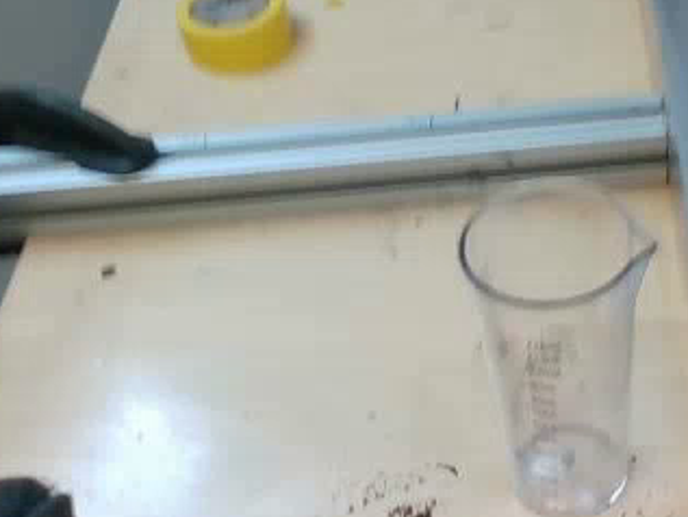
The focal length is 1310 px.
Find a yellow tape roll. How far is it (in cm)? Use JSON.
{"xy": [233, 20], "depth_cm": 65.0}
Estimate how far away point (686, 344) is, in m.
0.491
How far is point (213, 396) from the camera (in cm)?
49.7
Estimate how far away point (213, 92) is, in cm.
64.5
